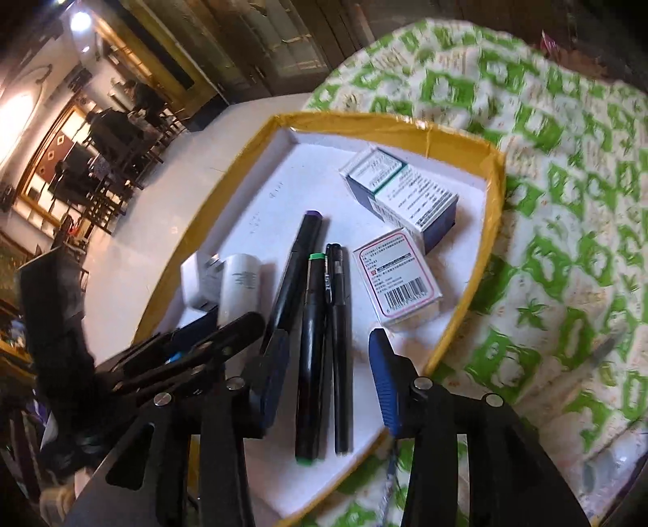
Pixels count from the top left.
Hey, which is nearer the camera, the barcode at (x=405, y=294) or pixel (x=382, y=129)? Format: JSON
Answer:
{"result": "barcode at (x=405, y=294)"}
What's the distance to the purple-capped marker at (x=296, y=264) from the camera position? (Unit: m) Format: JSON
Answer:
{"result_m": 0.176}
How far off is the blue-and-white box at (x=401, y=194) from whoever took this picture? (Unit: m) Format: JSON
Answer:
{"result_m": 0.136}
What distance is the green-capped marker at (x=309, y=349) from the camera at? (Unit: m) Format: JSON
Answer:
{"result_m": 0.150}
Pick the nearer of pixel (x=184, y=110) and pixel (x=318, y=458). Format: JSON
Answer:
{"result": "pixel (x=318, y=458)"}
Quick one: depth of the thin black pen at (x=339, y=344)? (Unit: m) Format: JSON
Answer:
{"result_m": 0.147}
